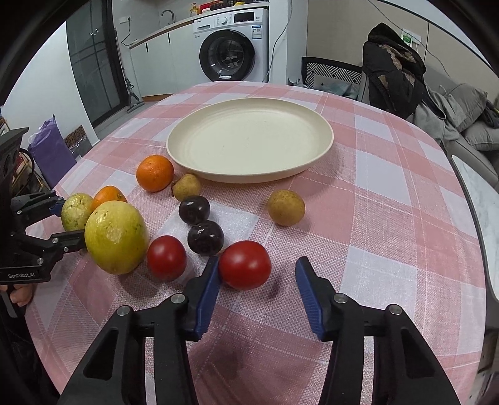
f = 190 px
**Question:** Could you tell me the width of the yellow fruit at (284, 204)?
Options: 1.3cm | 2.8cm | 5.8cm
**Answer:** 2.8cm

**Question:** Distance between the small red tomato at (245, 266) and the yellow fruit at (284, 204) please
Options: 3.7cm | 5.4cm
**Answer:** 5.4cm

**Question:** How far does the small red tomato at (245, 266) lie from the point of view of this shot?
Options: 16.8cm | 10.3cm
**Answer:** 10.3cm

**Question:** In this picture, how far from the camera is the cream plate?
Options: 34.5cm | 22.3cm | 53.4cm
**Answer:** 22.3cm

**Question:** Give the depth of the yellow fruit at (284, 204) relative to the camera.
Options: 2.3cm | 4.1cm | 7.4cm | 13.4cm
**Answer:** 13.4cm

